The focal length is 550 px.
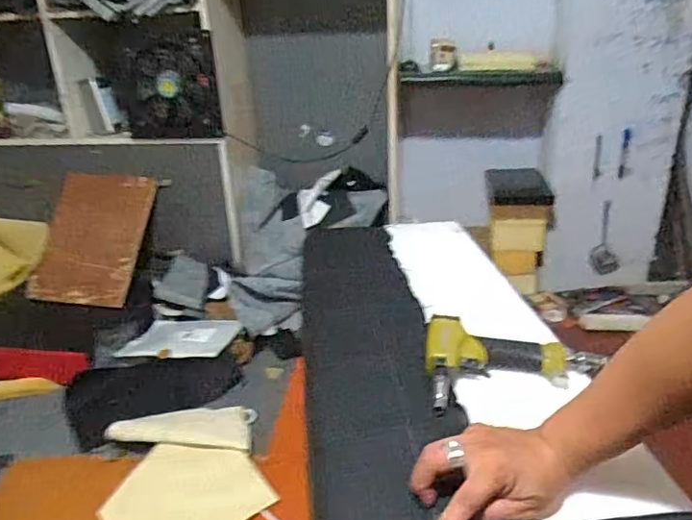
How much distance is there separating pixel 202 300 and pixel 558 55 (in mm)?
1298

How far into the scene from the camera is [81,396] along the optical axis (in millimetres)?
1304

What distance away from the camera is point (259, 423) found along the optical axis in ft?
3.987

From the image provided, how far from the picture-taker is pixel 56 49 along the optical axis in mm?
1685

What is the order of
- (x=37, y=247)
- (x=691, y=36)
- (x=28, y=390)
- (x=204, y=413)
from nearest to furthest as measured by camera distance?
(x=204, y=413)
(x=28, y=390)
(x=691, y=36)
(x=37, y=247)

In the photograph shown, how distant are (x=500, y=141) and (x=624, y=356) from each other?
156.9cm

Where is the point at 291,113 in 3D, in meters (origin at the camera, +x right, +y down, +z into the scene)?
(-0.181, -0.485, 1.834)

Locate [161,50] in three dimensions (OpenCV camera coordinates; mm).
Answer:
(-519, -591, 1556)

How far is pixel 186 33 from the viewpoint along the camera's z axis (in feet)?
5.130

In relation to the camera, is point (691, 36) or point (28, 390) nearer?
point (28, 390)

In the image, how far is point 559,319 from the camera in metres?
1.641

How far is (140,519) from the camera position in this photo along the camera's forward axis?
97.5 cm

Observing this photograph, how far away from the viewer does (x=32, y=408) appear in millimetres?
1310

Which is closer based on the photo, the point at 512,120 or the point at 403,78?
the point at 403,78

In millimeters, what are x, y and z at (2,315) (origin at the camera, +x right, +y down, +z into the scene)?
(-1047, 170, 1681)

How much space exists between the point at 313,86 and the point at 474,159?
622mm

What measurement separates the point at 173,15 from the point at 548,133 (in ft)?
3.676

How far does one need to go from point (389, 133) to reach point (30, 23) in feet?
3.778

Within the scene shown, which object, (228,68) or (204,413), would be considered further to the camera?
(228,68)

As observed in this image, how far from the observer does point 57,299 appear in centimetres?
159.6

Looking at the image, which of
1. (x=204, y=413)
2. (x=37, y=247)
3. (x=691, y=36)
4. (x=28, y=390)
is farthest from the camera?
(x=37, y=247)

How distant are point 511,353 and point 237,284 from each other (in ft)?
3.608

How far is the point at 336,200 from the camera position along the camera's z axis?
170.4cm
